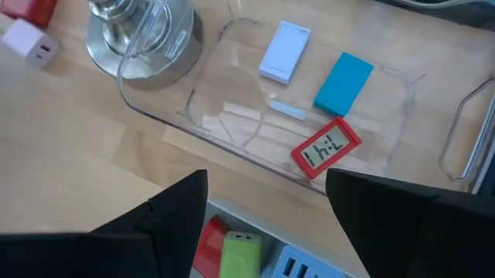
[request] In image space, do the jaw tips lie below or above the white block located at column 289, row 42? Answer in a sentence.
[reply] The jaw tips appear below the white block located at column 289, row 42 in the picture.
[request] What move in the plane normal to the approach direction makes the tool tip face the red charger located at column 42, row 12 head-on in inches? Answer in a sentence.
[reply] It needs 10.8 inches left and 3.7 inches up.
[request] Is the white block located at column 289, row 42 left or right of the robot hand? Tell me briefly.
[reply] From what I can see, right.
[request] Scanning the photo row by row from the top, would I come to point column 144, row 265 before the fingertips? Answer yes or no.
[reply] No.
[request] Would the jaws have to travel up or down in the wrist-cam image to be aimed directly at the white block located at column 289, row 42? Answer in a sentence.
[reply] It's up.
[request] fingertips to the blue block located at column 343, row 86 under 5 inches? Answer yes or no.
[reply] no
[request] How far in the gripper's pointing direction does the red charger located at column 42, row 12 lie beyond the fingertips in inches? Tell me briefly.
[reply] About 10.2 inches.
